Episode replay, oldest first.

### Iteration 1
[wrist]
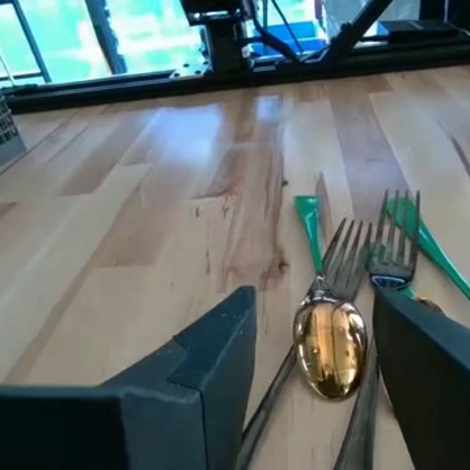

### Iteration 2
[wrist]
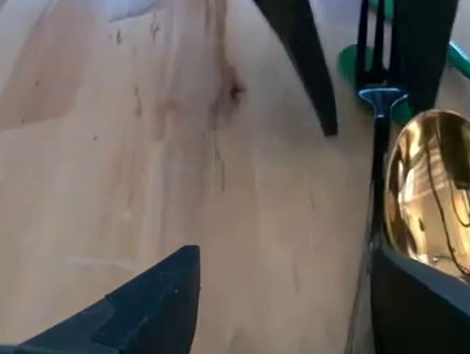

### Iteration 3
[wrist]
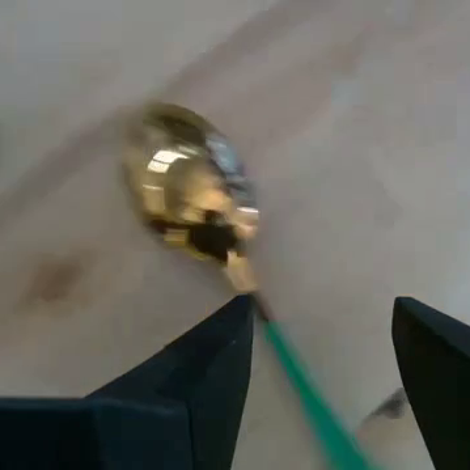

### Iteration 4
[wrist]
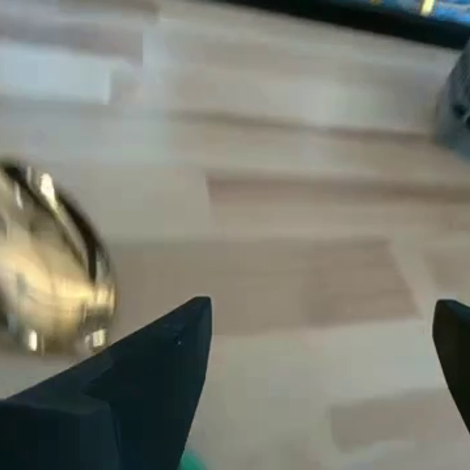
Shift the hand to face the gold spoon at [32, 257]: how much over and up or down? 0.081 m to the left and 0.008 m up.
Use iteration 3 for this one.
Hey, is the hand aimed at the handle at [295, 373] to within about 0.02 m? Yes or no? No.
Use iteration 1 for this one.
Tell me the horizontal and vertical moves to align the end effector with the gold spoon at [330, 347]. 0.016 m to the right and 0.055 m down.
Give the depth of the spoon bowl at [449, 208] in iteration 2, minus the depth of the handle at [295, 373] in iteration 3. -0.025 m.
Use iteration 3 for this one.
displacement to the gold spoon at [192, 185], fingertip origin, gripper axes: 0.034 m to the left, 0.027 m up and 0.029 m forward.
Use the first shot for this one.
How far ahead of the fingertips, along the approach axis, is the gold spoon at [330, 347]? 0.066 m.
